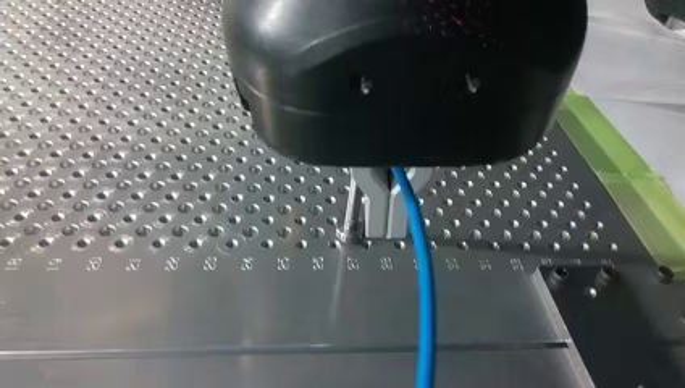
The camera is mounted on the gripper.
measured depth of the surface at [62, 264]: 10.3 in
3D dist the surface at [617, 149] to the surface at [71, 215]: 15.9 in
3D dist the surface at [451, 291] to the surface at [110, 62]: 13.6 in
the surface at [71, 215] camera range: 11.3 in
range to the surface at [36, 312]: 9.4 in
